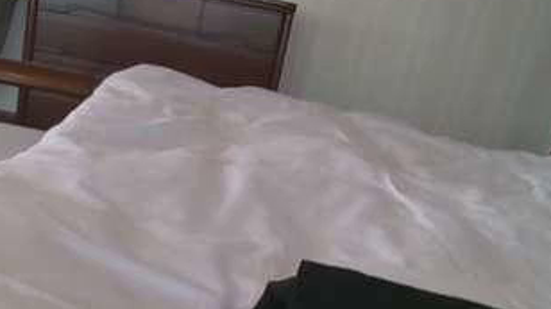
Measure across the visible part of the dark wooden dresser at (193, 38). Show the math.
True size ≈ 113.3 cm
Opposite edges: (28, 7), (283, 55)
Size in the image = √((283 - 28)² + (55 - 7)²) = 259 px
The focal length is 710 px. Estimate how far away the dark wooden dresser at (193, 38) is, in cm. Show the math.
Depth = focal length · true size / size in the image = 710 · 113.3 / 259 = 310.6 cm
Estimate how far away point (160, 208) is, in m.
0.62
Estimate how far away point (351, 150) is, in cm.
104.8
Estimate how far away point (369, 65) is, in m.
3.62
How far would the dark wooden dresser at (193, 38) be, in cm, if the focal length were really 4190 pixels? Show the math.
Depth = focal length · true size / size in the image = 4190 · 113.3 / 259 = 1832.9 cm
